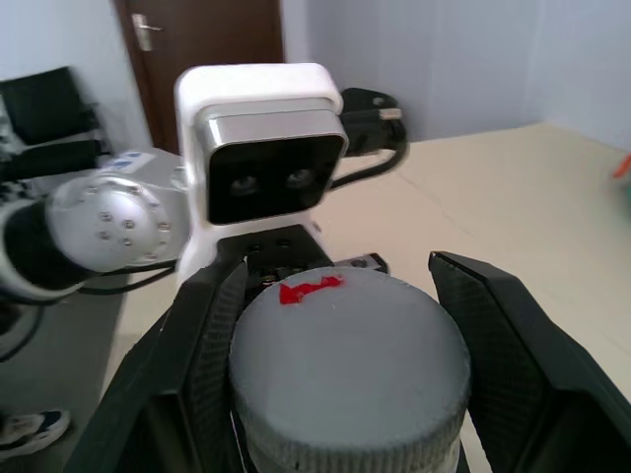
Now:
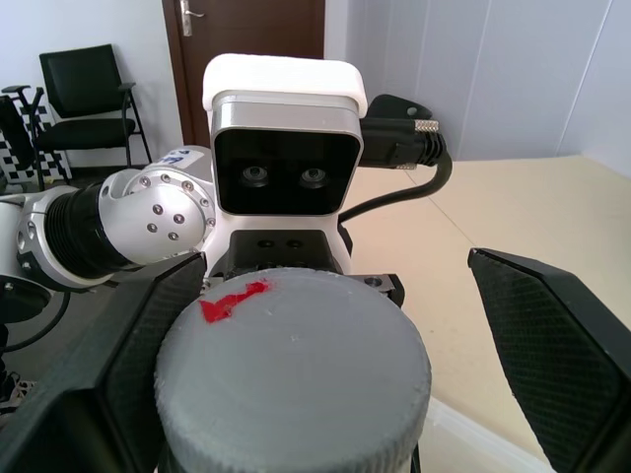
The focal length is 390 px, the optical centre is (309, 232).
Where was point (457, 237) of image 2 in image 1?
[431, 212]
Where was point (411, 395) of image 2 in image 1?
moved
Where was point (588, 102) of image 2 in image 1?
[543, 71]
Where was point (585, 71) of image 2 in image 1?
[537, 40]
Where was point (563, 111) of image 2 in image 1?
[521, 82]
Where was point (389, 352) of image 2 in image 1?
moved
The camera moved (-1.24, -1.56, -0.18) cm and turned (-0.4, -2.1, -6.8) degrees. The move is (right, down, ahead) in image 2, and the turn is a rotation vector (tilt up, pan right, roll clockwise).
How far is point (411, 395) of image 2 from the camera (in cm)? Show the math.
Same point in image 1: it moved, so can't triangulate
Estimated depth ≈ 6.3 cm
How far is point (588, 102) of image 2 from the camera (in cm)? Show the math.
Same point in image 1: (543, 71)
Lens distortion: small
Without the rotation = (543, 71) rotated by (0.4, 2.1, 6.8) degrees = (582, 94)
Parallax in y = 94 − 102 = -8 px, too small to triangulate
Estimated depth ≈ 76.9 cm
